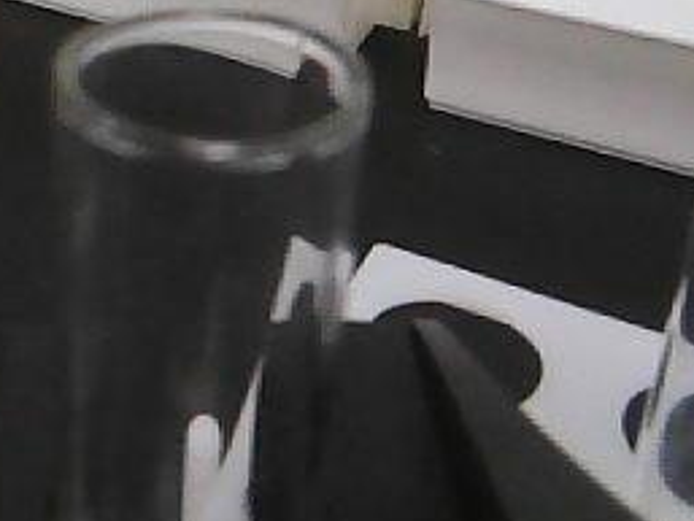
The point at (128, 290) has a depth from the camera of 9.3 cm.
The distance from the point at (684, 292) to the point at (206, 241) is 6.8 cm.
The distance separating the point at (31, 44) and the point at (671, 292) is roughly 21.5 cm.
The scene depth at the point at (265, 403) is 10.1 cm.
Behind the point at (684, 292), at a greater camera distance, sits the point at (31, 44), by 29.2 cm.
In camera coordinates, the point at (500, 309) has a depth of 19.8 cm.
